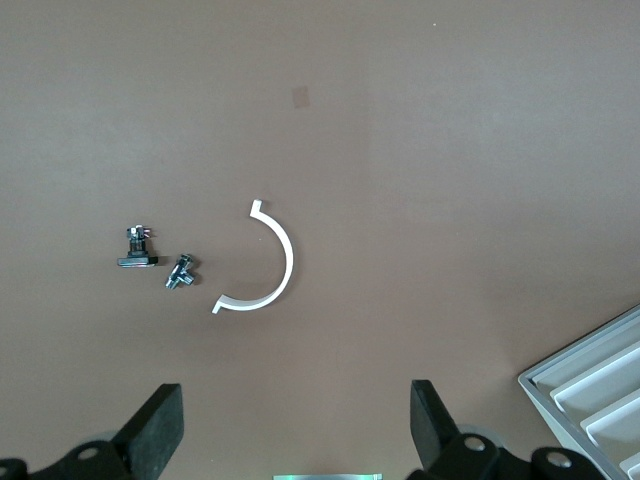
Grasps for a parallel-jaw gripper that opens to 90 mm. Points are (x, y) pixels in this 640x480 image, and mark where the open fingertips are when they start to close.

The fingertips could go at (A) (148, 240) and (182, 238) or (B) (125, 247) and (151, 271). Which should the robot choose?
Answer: B

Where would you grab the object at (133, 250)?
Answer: [[127, 221], [150, 271]]

